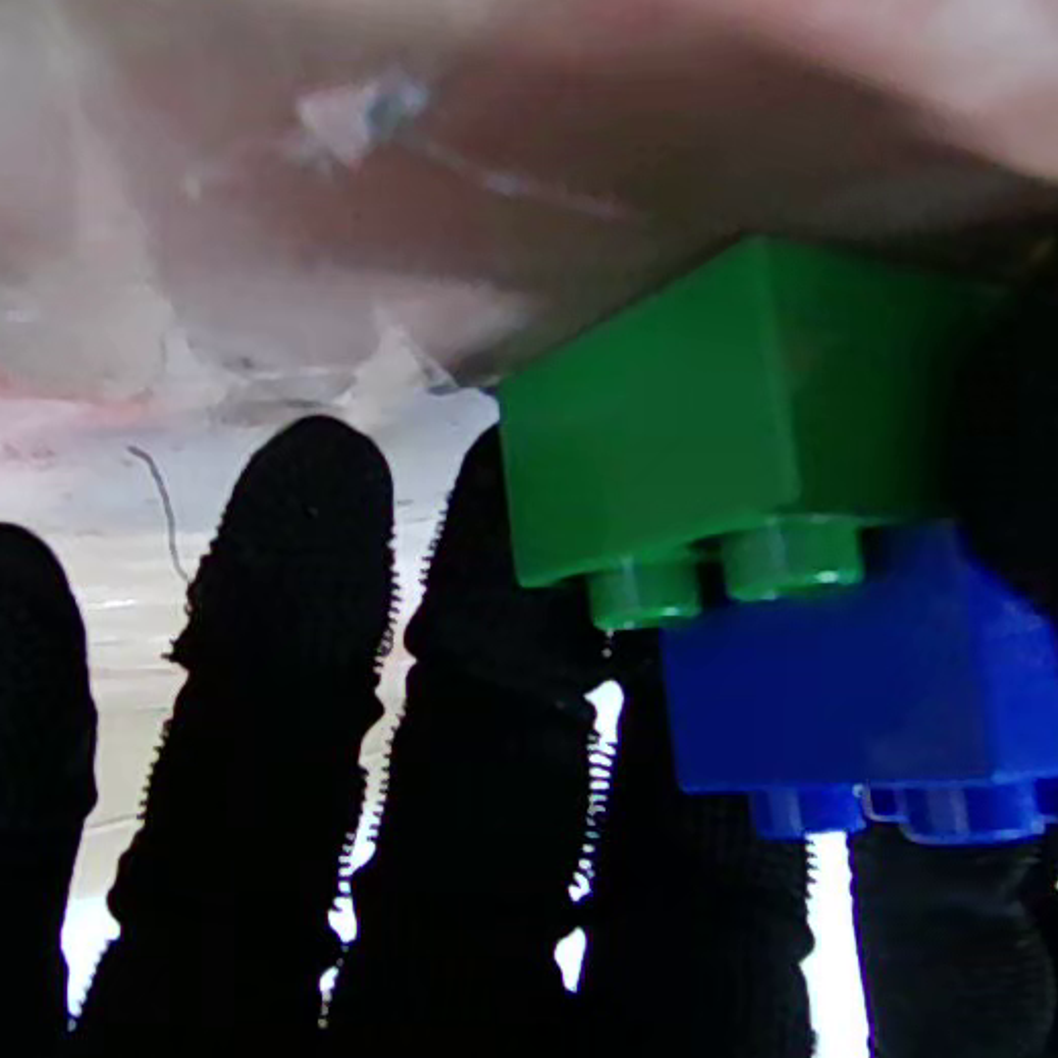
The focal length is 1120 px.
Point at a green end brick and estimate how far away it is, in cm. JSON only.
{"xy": [724, 427], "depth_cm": 7.7}
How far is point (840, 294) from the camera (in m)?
0.077
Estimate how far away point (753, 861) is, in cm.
10.6
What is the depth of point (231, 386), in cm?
9.7
